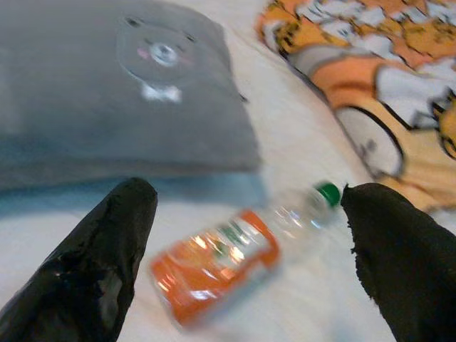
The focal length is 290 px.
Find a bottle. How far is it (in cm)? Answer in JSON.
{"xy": [201, 270], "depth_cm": 21.8}
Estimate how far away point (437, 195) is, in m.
0.288
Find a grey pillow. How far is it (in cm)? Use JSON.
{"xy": [117, 88], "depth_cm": 23.1}
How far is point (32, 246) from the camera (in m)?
0.279
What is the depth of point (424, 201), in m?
0.290
